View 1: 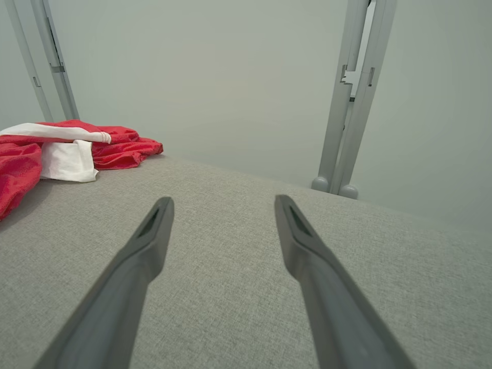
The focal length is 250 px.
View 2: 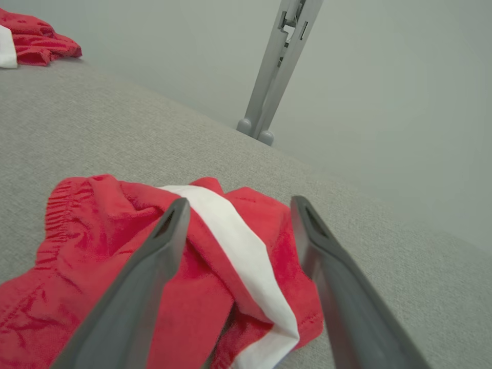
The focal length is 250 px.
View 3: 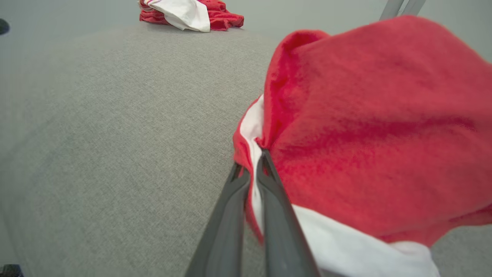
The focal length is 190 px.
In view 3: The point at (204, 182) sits 15.7 centimeters from the camera.
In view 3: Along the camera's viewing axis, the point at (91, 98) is 22.6 centimeters out.
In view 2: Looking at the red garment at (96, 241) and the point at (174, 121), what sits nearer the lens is the red garment at (96, 241).
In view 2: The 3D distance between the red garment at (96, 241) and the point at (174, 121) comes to 24.7 centimeters.
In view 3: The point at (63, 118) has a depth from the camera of 20.7 centimeters.
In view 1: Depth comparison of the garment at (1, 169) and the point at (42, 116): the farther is the point at (42, 116).
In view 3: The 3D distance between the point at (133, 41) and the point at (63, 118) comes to 20.0 centimeters.
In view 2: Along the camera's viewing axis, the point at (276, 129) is 67.7 centimeters out.
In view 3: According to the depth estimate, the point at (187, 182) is 15.7 centimeters from the camera.
